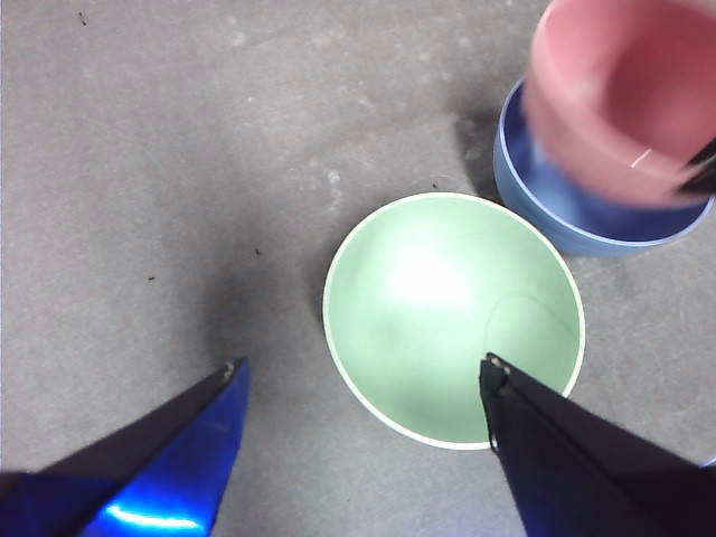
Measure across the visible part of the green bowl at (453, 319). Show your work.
Actual size ≈ 14.8 cm
Edge pixels: (348, 384), (554, 248)
Size in pixels = √((554 - 348)² + (384 - 248)²) = 247 px
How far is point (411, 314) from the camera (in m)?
0.355
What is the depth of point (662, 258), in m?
0.396
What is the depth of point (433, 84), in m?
0.444
